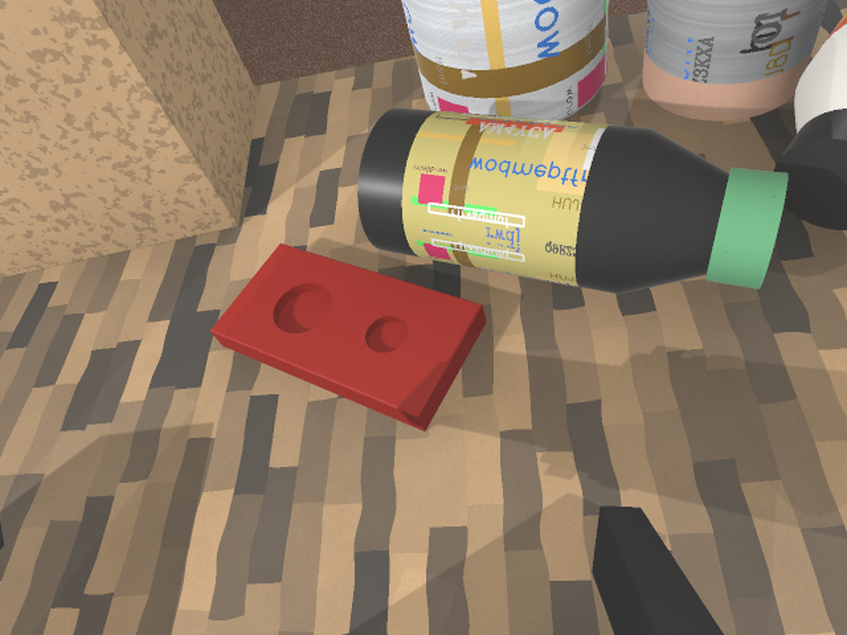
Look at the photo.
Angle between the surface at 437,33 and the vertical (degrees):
0
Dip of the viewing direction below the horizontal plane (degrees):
52
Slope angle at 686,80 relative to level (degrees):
89
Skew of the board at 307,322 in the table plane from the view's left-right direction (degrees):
29
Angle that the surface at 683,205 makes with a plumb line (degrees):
50
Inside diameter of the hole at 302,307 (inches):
0.8
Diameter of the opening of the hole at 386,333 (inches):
0.5
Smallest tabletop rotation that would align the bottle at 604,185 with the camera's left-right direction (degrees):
23
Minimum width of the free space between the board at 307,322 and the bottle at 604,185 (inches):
0.3
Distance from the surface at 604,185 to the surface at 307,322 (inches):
3.9
